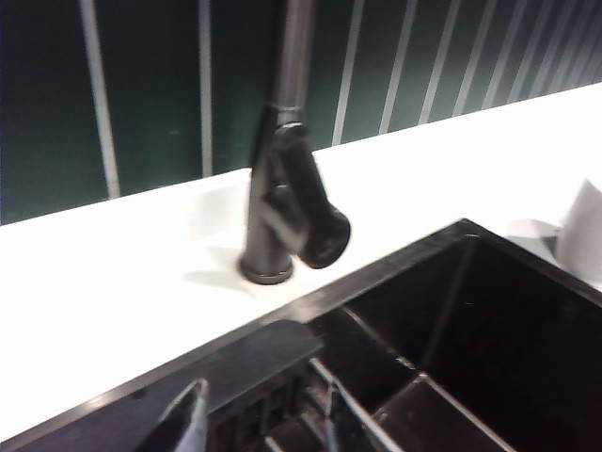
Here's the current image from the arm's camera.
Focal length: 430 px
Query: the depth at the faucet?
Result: 280 millimeters.
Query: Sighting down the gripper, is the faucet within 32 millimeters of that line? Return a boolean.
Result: False
